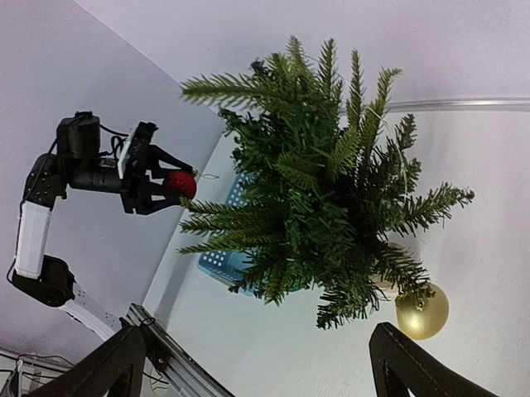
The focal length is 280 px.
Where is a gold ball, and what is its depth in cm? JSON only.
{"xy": [420, 322], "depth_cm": 21.3}
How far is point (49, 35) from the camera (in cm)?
58.3
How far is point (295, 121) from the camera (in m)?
0.176
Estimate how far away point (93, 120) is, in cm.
37.0
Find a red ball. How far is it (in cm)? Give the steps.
Location: (180, 181)
Opposite edges: (169, 173), (196, 190)
Apparent span = sqrt((196 - 169)^2 + (190 - 173)^2) = 32 px
Physical span: about 5.0 cm
Depth = focal length * physical span / apparent span = 280 * 5.0 / 32 = 43.8 cm
